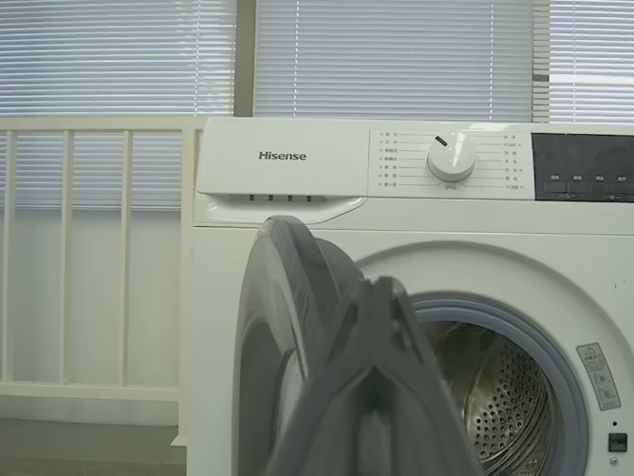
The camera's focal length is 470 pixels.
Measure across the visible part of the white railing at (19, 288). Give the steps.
Real size ≈ 71.4 cm
Edge pixels: (18, 395), (21, 117)
Size in the image = √((21 - 18)² + (395 - 117)²) = 278 px
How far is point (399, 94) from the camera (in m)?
1.36
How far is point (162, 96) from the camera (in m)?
1.36
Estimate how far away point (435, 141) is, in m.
0.51
